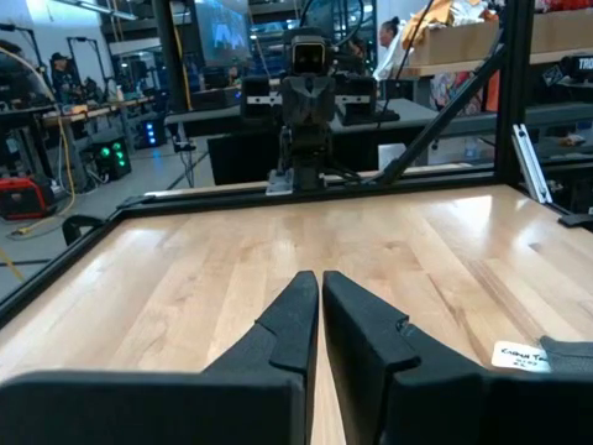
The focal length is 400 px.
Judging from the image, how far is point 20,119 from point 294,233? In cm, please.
451.1
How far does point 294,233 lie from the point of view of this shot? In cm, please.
60.7
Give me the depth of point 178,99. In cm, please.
125.7
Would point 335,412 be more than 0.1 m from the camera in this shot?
yep
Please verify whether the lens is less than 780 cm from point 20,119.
yep
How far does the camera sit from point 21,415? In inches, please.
1.4
